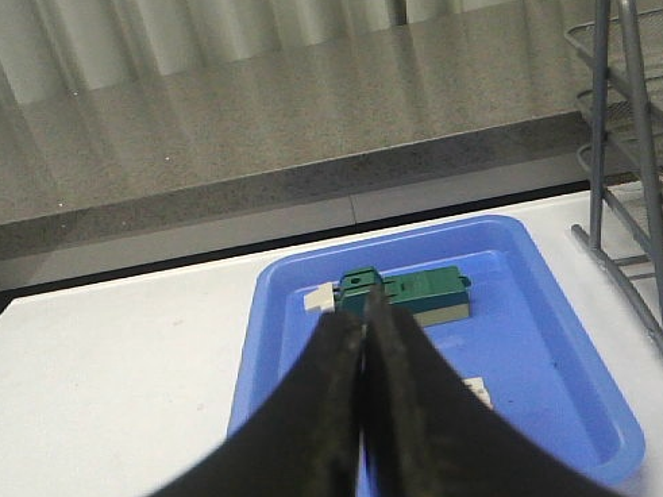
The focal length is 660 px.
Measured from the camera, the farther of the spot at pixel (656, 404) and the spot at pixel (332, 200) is the spot at pixel (332, 200).
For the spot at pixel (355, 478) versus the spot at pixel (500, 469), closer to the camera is the spot at pixel (500, 469).
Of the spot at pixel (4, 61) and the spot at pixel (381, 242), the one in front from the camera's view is the spot at pixel (381, 242).
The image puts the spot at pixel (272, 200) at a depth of 74 cm.
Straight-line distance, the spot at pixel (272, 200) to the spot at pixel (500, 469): 67 cm.
